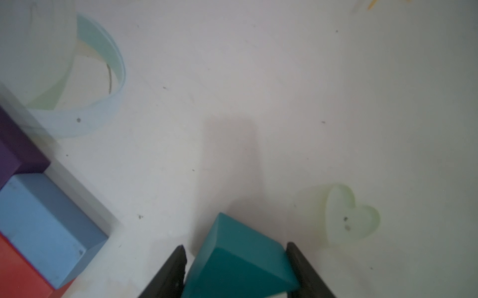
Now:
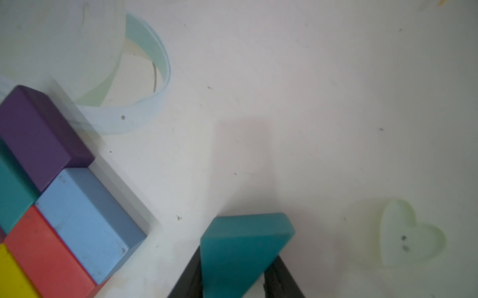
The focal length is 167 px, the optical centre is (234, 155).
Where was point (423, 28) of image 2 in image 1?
[355, 30]
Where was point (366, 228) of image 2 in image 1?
[314, 213]
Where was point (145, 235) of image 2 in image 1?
[106, 236]
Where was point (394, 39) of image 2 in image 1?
[331, 40]
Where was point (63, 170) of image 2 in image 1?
[13, 176]
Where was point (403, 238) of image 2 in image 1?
[345, 218]
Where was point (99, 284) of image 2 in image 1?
[58, 289]
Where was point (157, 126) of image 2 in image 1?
[114, 127]
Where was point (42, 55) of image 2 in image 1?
out of view
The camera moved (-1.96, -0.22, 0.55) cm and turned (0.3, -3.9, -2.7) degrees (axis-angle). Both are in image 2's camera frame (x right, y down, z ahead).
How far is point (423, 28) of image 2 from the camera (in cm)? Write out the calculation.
Same point in image 1: (355, 30)
Lens distortion: small, but non-square pixels can throw off triangulation
Depth ≈ 9.2 cm
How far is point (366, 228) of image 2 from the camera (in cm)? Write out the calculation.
Same point in image 1: (314, 213)
Lens distortion: small, but non-square pixels can throw off triangulation
Depth ≈ 9.2 cm
